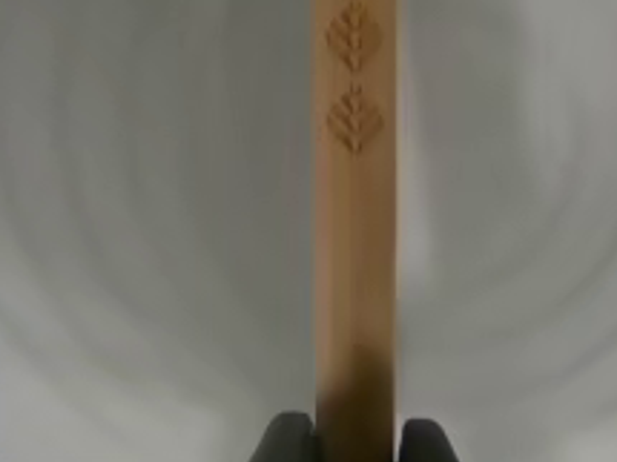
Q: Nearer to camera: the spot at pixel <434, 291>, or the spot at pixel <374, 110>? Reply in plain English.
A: The spot at pixel <374, 110> is nearer.
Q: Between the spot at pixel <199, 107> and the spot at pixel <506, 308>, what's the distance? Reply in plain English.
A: About 4.0 centimeters apart.
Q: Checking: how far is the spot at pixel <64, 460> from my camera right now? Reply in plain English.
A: Somewhere near 12.0 centimeters.
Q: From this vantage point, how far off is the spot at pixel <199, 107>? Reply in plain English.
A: Depth: 9.9 centimeters.
